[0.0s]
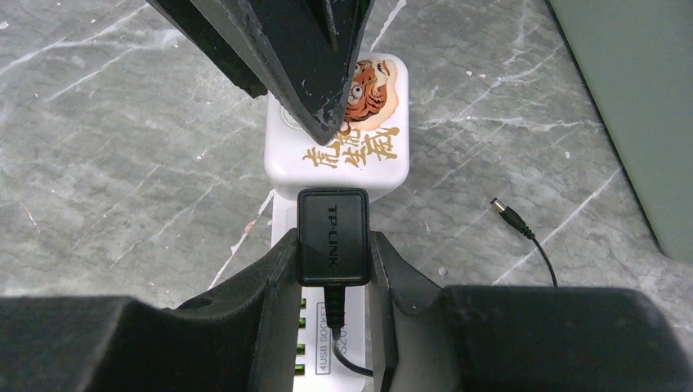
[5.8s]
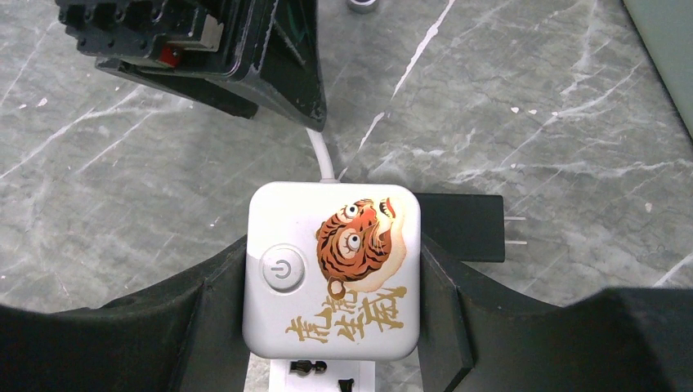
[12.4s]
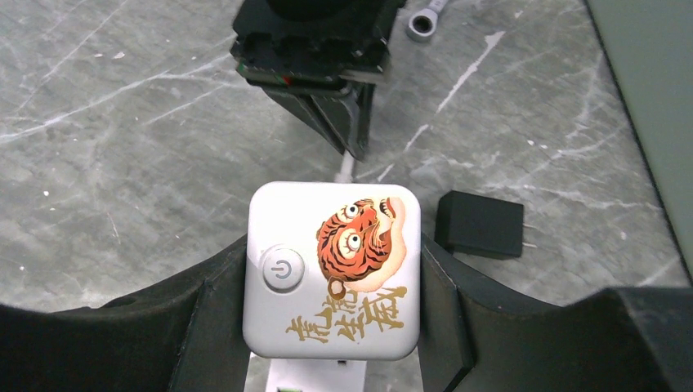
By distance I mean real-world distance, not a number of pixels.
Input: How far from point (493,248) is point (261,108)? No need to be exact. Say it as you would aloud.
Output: Eighteen centimetres.
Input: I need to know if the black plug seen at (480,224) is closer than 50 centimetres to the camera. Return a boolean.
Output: True
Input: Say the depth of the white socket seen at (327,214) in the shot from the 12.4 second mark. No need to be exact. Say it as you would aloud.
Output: Eleven centimetres.
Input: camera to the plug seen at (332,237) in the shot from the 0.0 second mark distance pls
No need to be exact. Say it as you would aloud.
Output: Thirteen centimetres.
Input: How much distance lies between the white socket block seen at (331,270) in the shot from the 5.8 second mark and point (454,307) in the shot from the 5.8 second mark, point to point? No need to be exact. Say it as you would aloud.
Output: Four centimetres.
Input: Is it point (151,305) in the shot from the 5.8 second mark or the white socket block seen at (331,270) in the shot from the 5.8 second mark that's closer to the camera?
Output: Point (151,305) in the shot from the 5.8 second mark.
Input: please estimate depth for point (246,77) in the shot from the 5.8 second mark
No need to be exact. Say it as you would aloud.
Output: Twelve centimetres.
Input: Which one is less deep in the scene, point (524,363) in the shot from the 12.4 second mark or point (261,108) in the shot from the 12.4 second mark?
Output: Point (524,363) in the shot from the 12.4 second mark.
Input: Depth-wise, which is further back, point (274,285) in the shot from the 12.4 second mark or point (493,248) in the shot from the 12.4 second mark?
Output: Point (493,248) in the shot from the 12.4 second mark.
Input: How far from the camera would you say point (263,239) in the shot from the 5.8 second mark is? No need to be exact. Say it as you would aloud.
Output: Eleven centimetres.
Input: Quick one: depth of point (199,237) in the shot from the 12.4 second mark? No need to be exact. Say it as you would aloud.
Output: Twenty-two centimetres.
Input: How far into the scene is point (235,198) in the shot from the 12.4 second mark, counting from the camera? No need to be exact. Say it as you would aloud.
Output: Twenty-three centimetres.
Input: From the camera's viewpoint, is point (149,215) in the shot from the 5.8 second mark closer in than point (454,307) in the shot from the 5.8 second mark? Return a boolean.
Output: False
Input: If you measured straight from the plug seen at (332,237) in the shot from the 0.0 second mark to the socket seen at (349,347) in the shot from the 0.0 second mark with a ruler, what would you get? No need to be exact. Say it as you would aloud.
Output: Nine centimetres.
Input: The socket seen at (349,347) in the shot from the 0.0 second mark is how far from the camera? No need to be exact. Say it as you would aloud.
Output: Eighteen centimetres.
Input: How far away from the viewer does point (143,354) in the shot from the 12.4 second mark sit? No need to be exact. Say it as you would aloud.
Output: Six centimetres.
